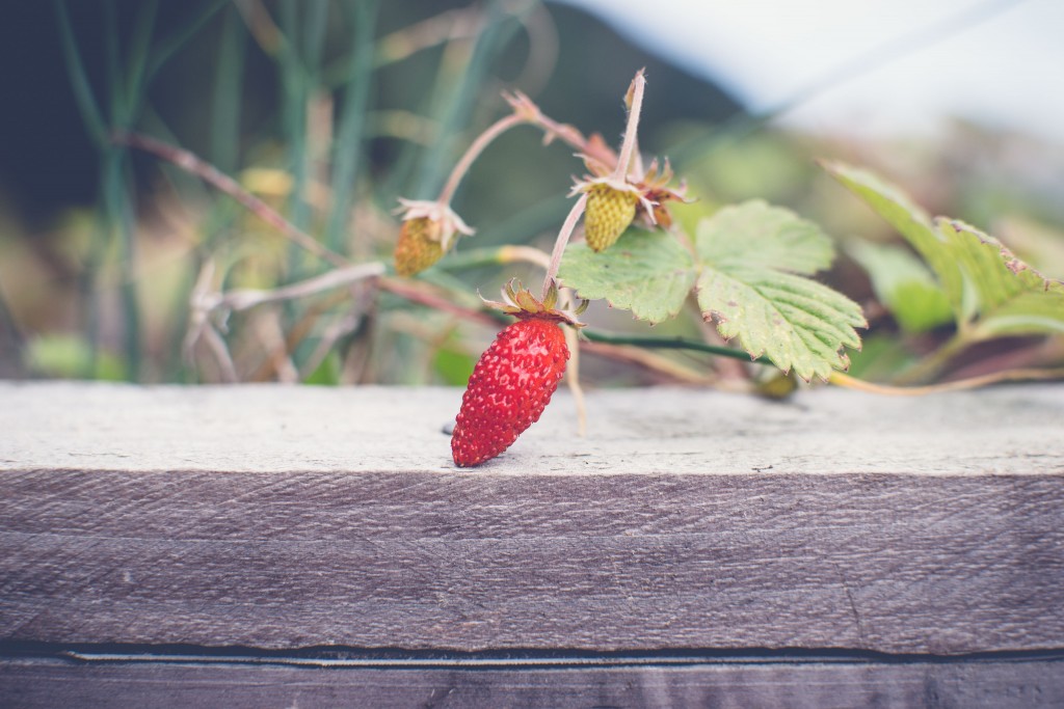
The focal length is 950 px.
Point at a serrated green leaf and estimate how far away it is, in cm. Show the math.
Position in the image: (773, 289)
Endpoints: (716, 214), (835, 366)
Span in pixels = √((835 - 716)² + (366 - 214)²) = 193 px
Actual span ≈ 2.7 cm
Depth = focal length × actual span / span in pixels = 950 × 2.7 / 193 = 13.3 cm
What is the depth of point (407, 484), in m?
0.108
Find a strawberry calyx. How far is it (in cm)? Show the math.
Position in the image: (534, 305)
Endpoints: (481, 297), (580, 314)
Span in pixels = √((580 - 481)² + (314 - 297)²) = 100 px
Actual span ≈ 1.2 cm
Depth = focal length × actual span / span in pixels = 950 × 1.2 / 100 = 11.4 cm
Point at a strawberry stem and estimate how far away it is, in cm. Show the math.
Position in the image: (630, 128)
Endpoints: (619, 181), (641, 71)
Span in pixels = √((641 - 619)² + (181 - 71)²) = 112 px
Actual span ≈ 1.4 cm
Depth = focal length × actual span / span in pixels = 950 × 1.4 / 112 = 11.9 cm
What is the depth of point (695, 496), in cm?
10.9
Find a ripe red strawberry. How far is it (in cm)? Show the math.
Position in the image: (511, 380)
Endpoints: (467, 467), (556, 289)
Span in pixels = √((556 - 467)² + (467 - 289)²) = 199 px
Actual span ≈ 2.3 cm
Depth = focal length × actual span / span in pixels = 950 × 2.3 / 199 = 11.0 cm
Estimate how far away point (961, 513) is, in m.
0.109
